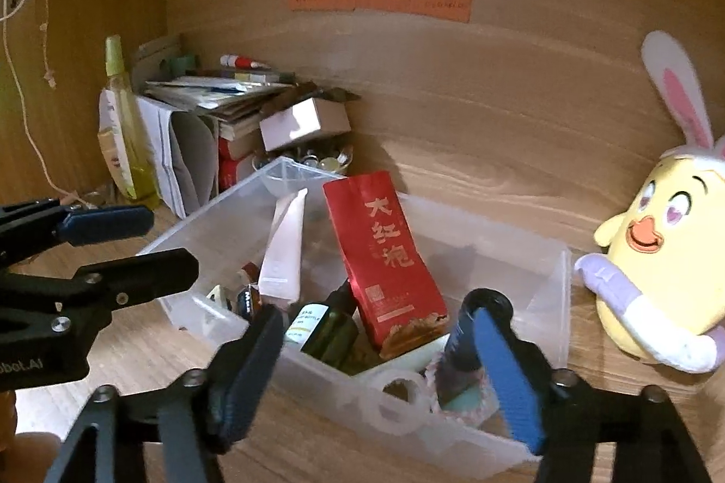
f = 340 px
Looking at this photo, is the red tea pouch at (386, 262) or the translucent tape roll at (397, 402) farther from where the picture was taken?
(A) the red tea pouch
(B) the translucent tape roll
(A) the red tea pouch

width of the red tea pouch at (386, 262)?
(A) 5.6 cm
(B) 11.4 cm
(A) 5.6 cm

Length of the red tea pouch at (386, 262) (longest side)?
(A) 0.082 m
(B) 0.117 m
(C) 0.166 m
(B) 0.117 m

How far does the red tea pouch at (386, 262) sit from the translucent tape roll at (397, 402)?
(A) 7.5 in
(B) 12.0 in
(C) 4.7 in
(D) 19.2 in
(C) 4.7 in

